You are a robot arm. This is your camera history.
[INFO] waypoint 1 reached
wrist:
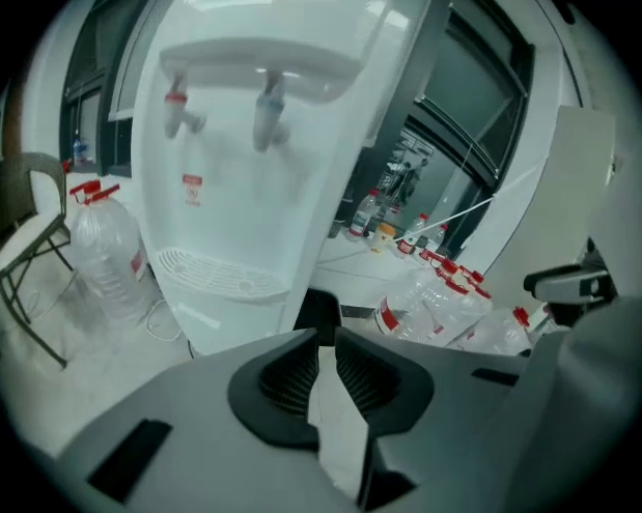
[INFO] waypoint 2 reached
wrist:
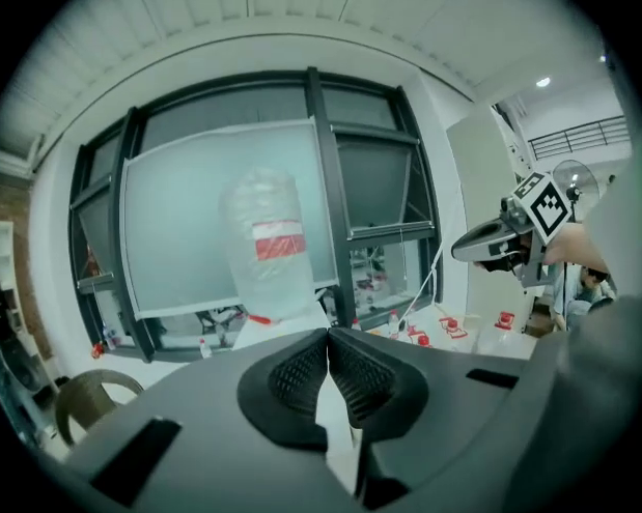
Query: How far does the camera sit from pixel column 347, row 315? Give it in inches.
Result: 40.8 inches
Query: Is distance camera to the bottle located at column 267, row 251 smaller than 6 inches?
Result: no
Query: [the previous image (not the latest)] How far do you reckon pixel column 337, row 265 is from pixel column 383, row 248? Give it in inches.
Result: 8.3 inches
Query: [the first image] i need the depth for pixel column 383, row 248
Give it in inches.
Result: 24.6 inches
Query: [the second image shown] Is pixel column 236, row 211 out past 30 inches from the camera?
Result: no
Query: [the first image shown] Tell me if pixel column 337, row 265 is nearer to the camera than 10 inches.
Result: no
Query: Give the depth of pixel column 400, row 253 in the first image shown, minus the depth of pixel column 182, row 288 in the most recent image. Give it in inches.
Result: -8.3 inches
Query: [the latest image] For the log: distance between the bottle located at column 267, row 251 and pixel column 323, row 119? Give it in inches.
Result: 42.8 inches
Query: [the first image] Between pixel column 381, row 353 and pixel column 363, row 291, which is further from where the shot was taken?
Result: pixel column 363, row 291
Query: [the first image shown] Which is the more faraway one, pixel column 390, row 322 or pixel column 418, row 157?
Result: pixel column 418, row 157
